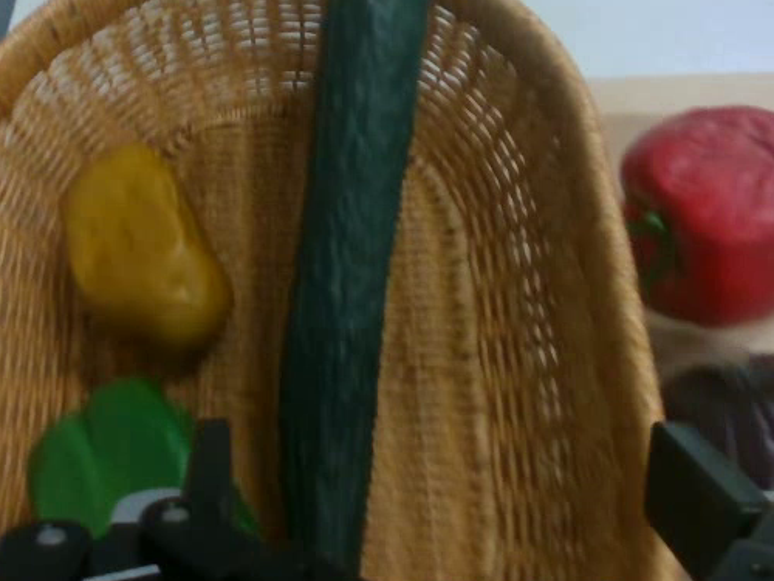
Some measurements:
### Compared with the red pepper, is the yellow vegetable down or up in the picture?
Down

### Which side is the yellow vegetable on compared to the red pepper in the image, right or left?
Left

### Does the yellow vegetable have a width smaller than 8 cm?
Yes

